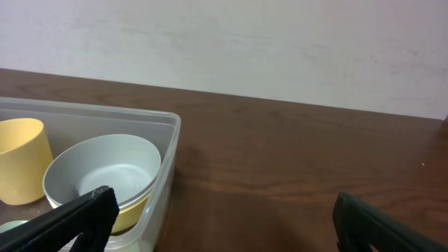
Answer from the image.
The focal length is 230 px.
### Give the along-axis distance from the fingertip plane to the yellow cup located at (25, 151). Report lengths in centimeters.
13.1 centimeters.

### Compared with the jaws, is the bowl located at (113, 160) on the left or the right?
Left.

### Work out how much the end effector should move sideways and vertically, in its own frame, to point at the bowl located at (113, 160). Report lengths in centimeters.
14.8 centimeters left; 9.9 centimeters down.

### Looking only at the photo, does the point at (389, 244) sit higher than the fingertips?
No.

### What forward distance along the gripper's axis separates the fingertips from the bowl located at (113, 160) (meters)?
0.185 meters.

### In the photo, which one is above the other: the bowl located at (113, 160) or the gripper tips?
The bowl located at (113, 160).

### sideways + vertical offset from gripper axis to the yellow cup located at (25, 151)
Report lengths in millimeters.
208 millimeters left; 53 millimeters down.

